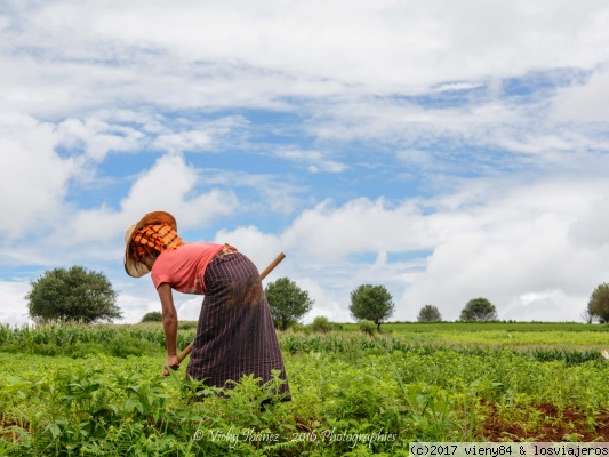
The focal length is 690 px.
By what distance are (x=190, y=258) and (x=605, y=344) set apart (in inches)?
1253

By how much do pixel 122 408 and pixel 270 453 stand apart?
1.05 metres

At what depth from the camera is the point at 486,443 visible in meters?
4.82

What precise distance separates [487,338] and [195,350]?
30557mm

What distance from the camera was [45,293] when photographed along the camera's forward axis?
158ft

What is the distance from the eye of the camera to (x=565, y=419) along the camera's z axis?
21.9 ft

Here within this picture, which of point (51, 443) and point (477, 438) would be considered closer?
point (51, 443)

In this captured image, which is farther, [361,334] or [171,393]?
[361,334]

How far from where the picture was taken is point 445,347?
20.8 meters

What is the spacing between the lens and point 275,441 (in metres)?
4.76

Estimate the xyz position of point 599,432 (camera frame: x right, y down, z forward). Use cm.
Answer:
(261, 181, 612)

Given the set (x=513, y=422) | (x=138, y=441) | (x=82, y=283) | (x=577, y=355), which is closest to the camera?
(x=138, y=441)

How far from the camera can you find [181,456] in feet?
14.5

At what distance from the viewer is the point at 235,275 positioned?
545 cm

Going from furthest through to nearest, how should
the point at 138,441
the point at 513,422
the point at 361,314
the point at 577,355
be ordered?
the point at 361,314 > the point at 577,355 > the point at 513,422 > the point at 138,441

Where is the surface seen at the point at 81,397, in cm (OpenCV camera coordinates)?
(-143, 108, 438)

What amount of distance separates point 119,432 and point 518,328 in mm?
47816

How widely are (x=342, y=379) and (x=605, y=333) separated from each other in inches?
1717

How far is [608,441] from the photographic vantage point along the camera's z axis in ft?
18.4

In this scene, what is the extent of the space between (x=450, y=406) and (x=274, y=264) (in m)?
2.08

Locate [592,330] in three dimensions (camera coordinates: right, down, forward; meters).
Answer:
(20.38, 7.24, 48.86)

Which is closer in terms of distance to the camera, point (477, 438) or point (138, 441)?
point (138, 441)

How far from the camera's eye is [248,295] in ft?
17.9
